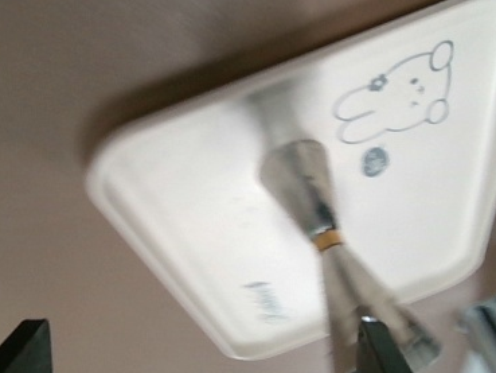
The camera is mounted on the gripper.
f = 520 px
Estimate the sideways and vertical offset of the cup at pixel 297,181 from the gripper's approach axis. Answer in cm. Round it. right 4 / up 4
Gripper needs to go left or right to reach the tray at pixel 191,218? left
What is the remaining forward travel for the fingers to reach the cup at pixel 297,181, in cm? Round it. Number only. 11
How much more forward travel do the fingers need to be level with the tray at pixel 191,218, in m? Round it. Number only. 0.13
